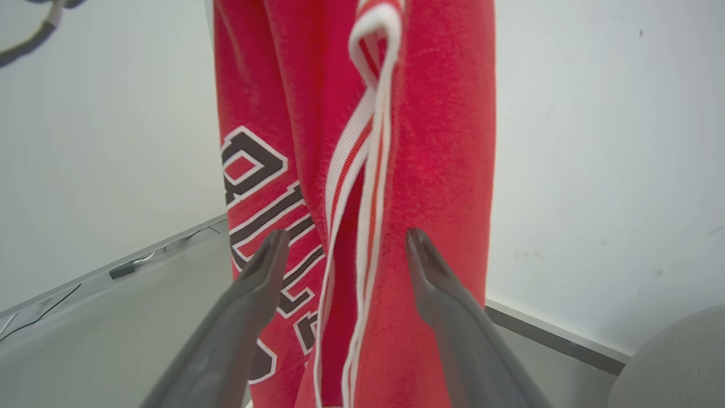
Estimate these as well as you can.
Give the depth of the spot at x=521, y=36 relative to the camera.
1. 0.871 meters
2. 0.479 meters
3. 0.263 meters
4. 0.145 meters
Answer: 2
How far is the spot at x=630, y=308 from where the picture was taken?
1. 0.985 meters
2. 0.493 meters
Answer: 2
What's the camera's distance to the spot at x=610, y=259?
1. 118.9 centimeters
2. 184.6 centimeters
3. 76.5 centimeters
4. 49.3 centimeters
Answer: 4
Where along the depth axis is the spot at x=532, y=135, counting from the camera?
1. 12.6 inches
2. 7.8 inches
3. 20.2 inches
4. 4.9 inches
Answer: 3
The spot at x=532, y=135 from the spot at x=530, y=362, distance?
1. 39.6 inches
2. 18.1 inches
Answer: 2
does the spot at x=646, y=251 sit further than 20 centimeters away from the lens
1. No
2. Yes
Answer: 2
